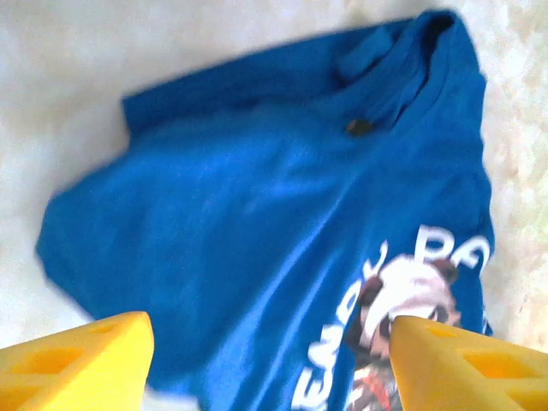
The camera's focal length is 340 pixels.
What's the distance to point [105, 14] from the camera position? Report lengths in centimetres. 17.4 centimetres.
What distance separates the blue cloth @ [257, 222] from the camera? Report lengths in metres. 0.177 metres.
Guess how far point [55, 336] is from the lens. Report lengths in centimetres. 7.5 centimetres.
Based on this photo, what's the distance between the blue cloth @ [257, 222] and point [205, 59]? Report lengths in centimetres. 10.1 centimetres.
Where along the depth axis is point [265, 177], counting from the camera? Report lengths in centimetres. 17.1 centimetres.
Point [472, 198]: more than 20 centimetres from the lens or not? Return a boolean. True
